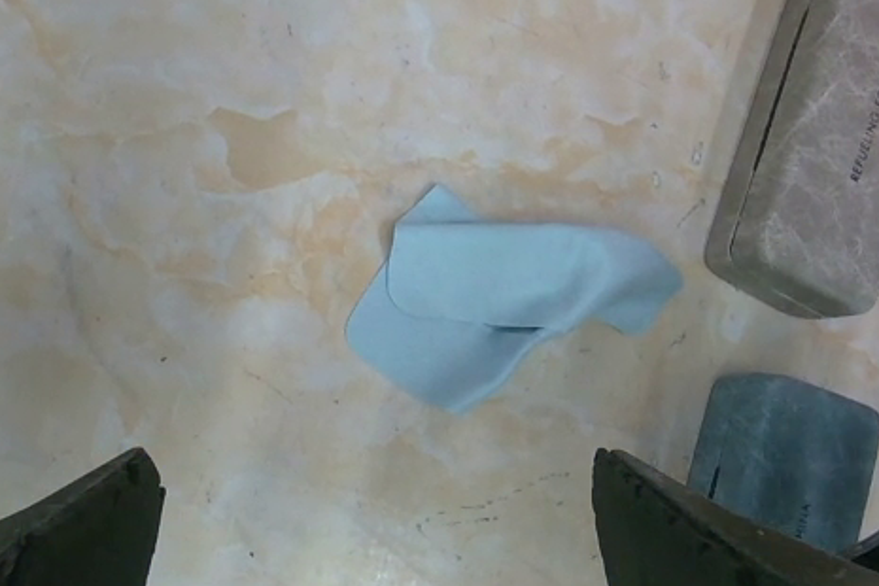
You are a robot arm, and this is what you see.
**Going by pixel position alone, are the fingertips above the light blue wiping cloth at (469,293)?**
No.

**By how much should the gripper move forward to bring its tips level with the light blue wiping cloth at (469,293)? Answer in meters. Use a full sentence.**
The approach depth from the fingertips to the light blue wiping cloth at (469,293) is about 0.121 m.

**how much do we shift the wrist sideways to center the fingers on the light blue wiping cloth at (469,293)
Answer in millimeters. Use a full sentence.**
Compared with the fingertips, the light blue wiping cloth at (469,293) sits off to the side by 34 mm to the right.

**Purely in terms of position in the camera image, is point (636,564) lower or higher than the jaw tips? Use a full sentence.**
Point (636,564) is lower in the camera image.

